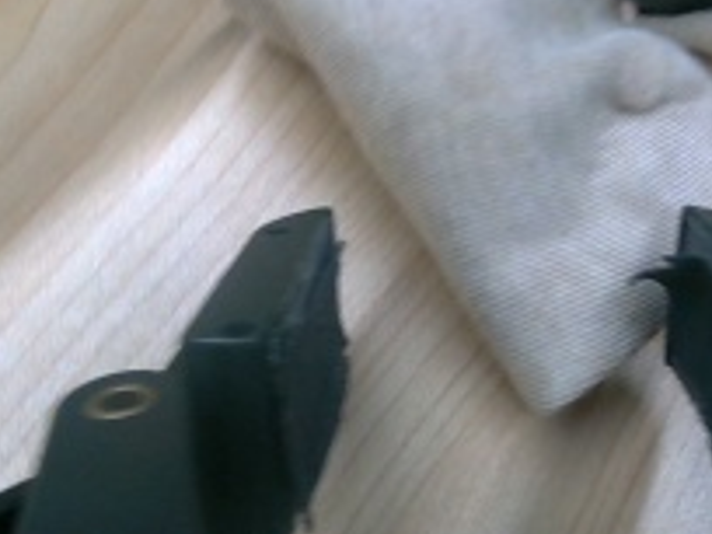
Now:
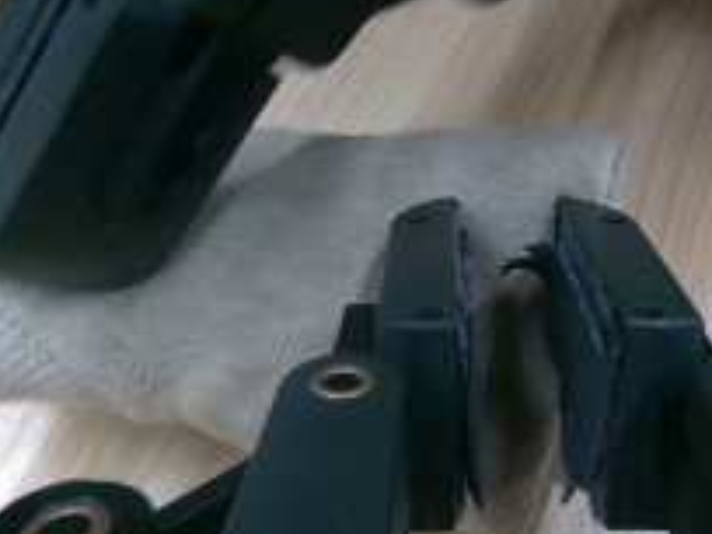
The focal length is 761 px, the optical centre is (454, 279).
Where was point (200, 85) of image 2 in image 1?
moved
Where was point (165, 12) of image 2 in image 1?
moved
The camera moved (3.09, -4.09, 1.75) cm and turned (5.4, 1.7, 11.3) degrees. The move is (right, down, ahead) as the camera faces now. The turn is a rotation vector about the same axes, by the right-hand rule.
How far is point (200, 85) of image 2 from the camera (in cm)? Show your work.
In image 1: it moved, so can't triangulate
Estimated depth: about 8.5 cm
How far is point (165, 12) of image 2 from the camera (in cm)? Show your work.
In image 1: it moved, so can't triangulate
Estimated depth: about 8.1 cm
